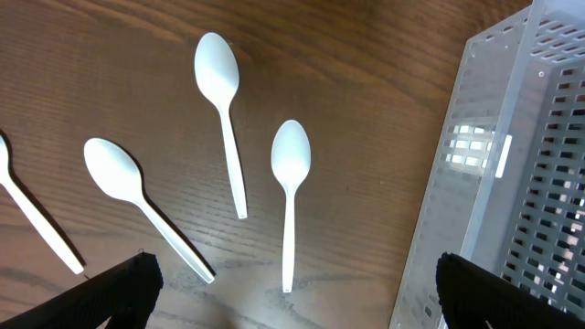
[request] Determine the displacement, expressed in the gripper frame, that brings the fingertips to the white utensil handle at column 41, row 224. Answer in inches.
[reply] 8.8 inches left, 3.5 inches down and 5.5 inches forward
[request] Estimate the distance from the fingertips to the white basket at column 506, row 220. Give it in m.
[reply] About 0.320 metres
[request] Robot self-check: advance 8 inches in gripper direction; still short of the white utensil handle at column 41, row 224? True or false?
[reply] False
